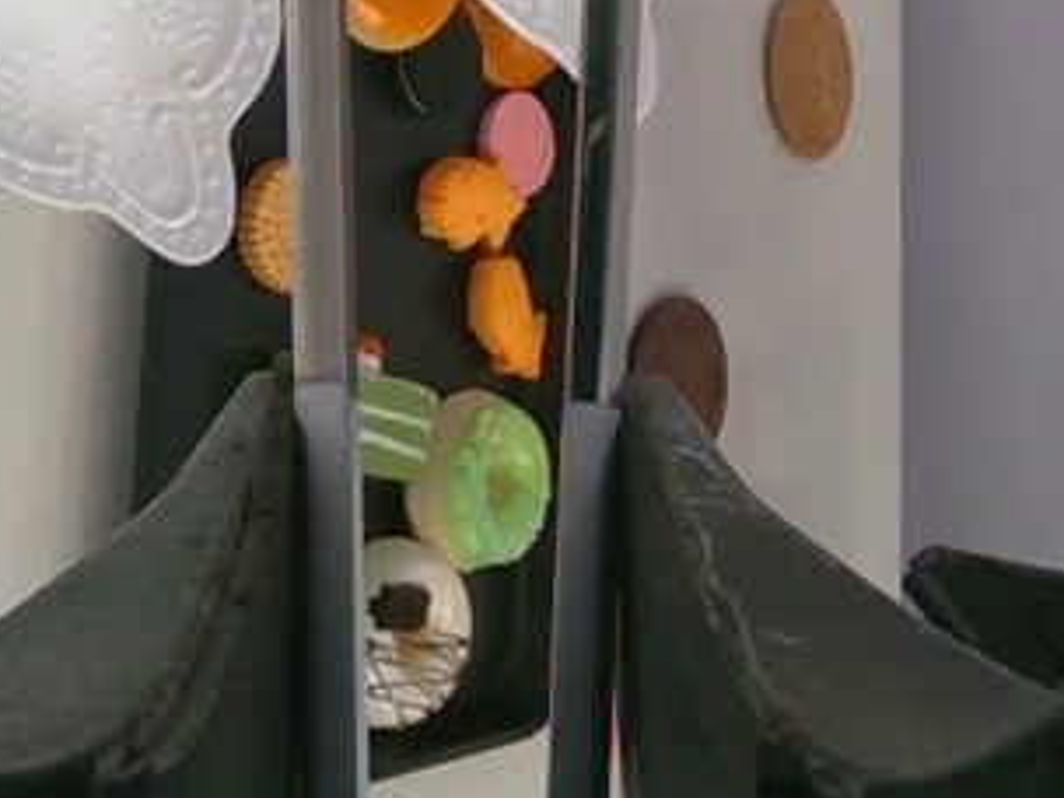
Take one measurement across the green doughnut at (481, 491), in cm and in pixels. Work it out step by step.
Physical size ≈ 6.6 cm
Edges: (450, 566), (515, 407)
Size in the image = sqrt((515 - 450)^2 + (566 - 407)^2) = 172 px
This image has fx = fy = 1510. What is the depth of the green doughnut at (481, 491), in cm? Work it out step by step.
Depth = focal length * physical size / size in the image = 1510 * 6.6 / 172 = 57.9 cm
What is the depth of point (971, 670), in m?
0.076
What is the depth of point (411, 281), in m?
0.592
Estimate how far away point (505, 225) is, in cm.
62.7
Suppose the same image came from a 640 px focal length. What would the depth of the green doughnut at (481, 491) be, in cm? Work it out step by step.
Depth = focal length * physical size / size in the image = 640 * 6.6 / 172 = 24.6 cm
